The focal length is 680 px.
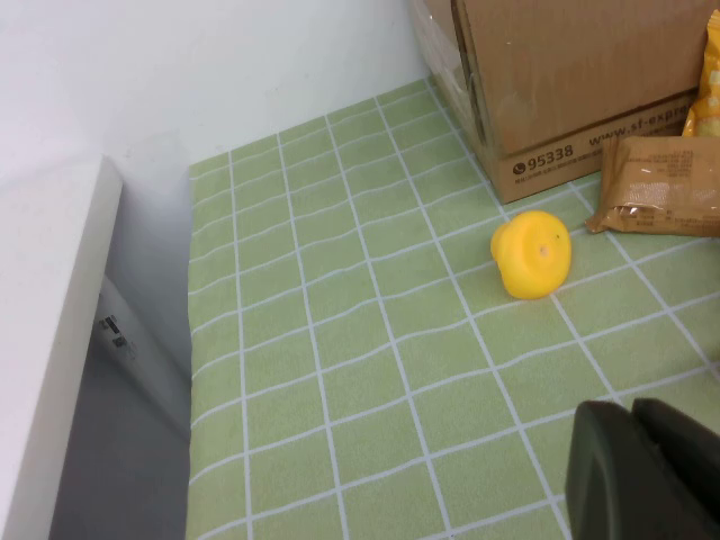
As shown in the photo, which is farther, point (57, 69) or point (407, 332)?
point (57, 69)

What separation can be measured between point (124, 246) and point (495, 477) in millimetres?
453

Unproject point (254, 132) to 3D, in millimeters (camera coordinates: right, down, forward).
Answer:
(-87, -127, 590)

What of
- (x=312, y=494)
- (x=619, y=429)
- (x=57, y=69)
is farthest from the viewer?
(x=57, y=69)

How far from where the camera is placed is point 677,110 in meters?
0.415

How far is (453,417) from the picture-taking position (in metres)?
0.342

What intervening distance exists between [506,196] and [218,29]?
26.4cm

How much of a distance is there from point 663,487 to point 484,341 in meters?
0.290

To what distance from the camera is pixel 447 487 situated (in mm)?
316

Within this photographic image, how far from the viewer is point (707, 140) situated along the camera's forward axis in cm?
37.7

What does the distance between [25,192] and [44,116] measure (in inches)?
2.77

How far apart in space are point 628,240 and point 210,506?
0.271 meters

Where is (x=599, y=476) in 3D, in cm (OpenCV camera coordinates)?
(3.3, 2.7, 9.3)

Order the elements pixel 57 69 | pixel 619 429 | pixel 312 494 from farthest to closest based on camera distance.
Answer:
pixel 57 69
pixel 312 494
pixel 619 429

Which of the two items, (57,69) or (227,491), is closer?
(227,491)

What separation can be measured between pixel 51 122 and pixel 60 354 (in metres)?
0.229

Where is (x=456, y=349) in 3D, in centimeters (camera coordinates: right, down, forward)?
(5.5, 3.9, 37.2)

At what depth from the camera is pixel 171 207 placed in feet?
2.052

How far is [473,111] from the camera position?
416mm

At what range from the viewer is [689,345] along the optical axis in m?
0.334

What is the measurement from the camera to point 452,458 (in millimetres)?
326

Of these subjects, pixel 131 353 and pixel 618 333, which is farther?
pixel 131 353

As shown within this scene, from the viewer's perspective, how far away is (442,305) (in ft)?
1.304
